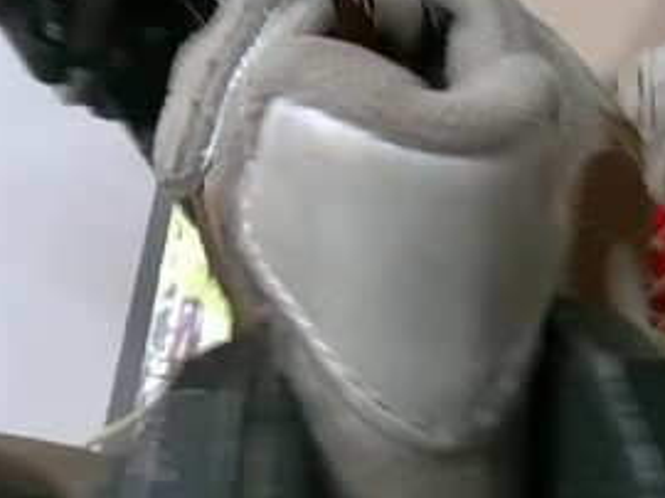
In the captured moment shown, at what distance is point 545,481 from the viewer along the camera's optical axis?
0.08 meters

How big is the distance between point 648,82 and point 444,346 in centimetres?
34.9

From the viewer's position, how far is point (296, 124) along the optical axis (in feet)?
0.25

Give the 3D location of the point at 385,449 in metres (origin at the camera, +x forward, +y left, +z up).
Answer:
(0.080, -0.004, -0.016)

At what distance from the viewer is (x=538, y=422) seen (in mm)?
81

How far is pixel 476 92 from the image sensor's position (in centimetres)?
7.7

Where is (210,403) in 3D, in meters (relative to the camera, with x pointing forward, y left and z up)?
(0.070, 0.009, -0.011)

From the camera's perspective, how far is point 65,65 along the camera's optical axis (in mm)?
200

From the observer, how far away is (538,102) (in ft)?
0.25

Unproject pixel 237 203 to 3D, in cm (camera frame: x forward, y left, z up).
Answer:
(8.4, 0.8, 0.4)

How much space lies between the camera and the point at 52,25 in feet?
0.63

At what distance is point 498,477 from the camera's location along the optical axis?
8.0 cm

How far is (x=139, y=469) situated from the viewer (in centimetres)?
6.6
